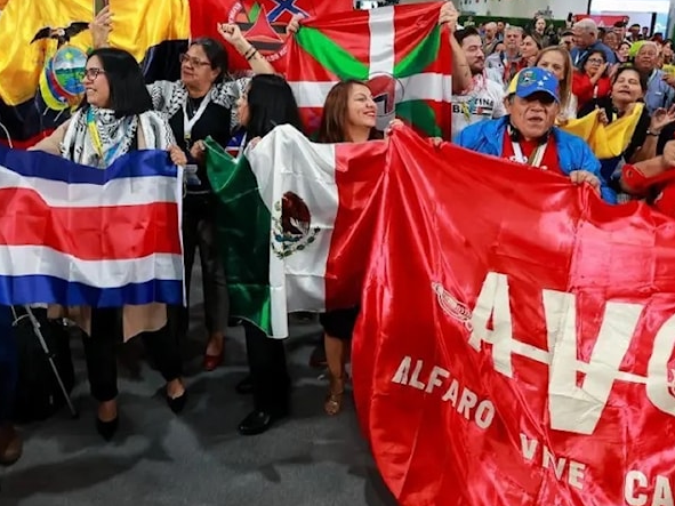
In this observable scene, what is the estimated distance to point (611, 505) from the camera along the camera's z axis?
82.2 inches

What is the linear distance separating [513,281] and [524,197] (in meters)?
0.31

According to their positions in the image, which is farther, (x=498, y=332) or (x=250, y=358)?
(x=250, y=358)

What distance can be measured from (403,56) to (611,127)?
123cm

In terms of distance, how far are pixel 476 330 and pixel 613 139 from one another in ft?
6.23

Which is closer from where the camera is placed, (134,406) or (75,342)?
(134,406)

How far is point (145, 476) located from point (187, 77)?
2055mm

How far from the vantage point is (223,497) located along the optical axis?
2.74 m

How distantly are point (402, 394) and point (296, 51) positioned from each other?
2181mm

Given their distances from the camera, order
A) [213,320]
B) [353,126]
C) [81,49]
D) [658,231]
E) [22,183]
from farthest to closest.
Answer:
[81,49]
[213,320]
[353,126]
[22,183]
[658,231]

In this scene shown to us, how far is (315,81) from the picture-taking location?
3831mm

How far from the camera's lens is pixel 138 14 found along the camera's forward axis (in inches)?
182

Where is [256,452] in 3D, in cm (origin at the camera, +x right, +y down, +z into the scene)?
(-37, 91, 305)

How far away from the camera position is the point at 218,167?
2.97 m

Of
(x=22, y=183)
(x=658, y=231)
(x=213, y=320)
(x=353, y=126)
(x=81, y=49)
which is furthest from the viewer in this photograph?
(x=81, y=49)

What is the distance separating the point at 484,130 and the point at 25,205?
1.94 metres

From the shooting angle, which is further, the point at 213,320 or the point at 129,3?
the point at 129,3

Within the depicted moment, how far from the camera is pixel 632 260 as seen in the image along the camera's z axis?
83.9 inches

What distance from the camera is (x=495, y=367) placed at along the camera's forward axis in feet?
7.47

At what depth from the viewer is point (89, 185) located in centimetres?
272

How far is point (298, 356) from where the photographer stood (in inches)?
156

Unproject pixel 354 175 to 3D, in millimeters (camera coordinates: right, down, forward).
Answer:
(74, -338, 2858)

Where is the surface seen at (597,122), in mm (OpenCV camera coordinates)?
(1492, -747, 3762)
